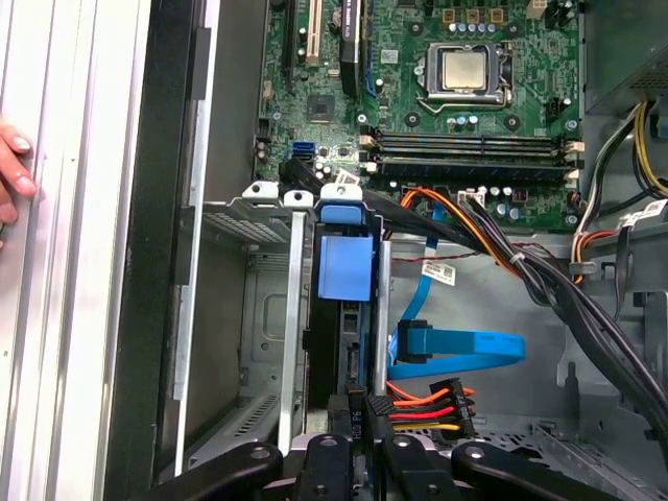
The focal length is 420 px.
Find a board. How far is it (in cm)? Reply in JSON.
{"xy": [400, 33], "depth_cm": 32.7}
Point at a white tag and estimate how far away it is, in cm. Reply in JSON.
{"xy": [439, 271], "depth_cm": 26.7}
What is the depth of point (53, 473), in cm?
33.1
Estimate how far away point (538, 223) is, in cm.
30.7
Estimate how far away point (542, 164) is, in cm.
30.5
